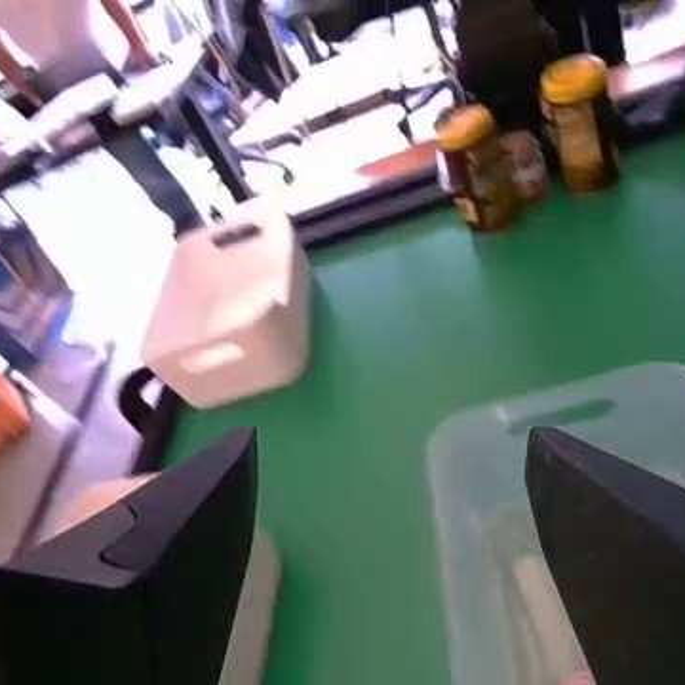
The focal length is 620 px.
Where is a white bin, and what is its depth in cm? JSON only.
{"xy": [227, 333], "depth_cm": 50.3}
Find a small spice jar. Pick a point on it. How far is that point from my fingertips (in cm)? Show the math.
Where the fingertips would meet: at (377, 456), depth ≈ 11.0 cm
Small spice jar: at (476, 162), depth ≈ 53.8 cm
Ahead = object depth - fingertip depth = 53.8 - 11.0 = 42.8 cm
Right of the fingertips ≈ 12.7 cm
Down from the fingertips ≈ -18.2 cm
Straight-line distance = √(ahead² + right² + down²) = √(42.8² + 12.7² + (-18.2)²) = 48.2 cm
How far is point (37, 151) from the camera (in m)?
1.999
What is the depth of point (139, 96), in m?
1.869
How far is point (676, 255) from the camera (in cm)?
46.1
